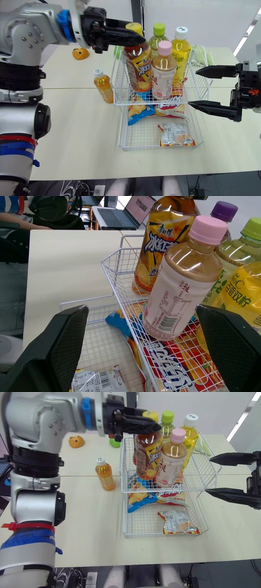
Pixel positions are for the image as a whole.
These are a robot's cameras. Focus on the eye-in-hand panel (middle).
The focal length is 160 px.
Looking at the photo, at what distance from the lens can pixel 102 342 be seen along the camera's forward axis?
36.7 cm

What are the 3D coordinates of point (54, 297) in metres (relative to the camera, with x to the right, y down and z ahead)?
(-0.212, 0.007, 0.430)

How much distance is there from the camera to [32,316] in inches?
14.99

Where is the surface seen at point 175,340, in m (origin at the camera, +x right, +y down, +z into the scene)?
(0.073, 0.077, 0.271)

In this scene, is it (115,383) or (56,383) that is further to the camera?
(115,383)

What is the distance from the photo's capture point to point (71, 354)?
73 mm

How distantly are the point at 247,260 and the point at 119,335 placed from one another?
293 millimetres

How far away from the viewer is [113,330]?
39.2 cm

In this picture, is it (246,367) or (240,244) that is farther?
(240,244)

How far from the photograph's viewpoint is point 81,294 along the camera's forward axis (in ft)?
1.473

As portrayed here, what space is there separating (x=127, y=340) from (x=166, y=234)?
8.58 inches

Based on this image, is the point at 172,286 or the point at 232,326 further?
the point at 172,286

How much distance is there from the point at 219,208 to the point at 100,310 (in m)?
0.332

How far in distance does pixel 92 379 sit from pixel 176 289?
20.7 centimetres

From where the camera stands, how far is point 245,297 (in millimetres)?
163

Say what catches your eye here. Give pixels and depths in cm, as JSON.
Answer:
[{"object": "laptop", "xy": [126, 214], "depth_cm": 118.6}]

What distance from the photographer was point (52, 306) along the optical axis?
410 millimetres

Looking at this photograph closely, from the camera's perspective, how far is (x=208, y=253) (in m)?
0.158
